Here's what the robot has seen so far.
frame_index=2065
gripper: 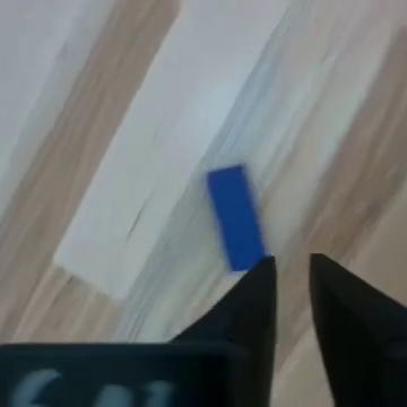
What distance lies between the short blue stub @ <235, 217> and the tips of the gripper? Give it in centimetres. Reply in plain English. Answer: Distance is 7.2 centimeters.
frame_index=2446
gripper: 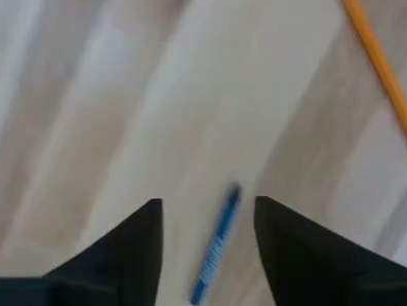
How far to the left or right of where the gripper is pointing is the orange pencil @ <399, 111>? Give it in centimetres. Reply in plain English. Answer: I'd say 13.1 centimeters right.
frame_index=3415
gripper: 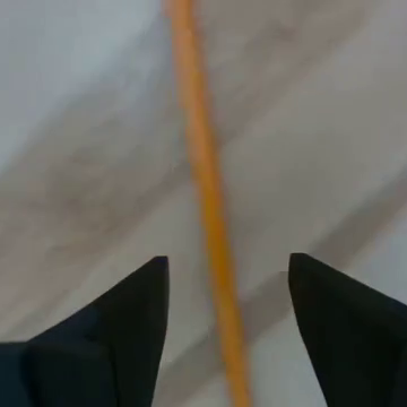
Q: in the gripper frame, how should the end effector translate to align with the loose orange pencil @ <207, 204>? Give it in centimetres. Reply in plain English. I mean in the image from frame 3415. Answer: Shift it 0.5 centimeters left and 1.4 centimeters up.
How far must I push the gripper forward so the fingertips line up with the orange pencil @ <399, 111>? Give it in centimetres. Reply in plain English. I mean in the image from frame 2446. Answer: The orange pencil @ <399, 111> is 11.0 centimeters ahead.
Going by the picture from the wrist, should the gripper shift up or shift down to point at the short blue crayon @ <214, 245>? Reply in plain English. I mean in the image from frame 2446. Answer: Down.
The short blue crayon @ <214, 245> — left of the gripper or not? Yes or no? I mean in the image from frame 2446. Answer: No
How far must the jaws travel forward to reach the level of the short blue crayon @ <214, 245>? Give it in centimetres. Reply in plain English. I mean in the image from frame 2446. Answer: Around 9.3 centimeters forward.
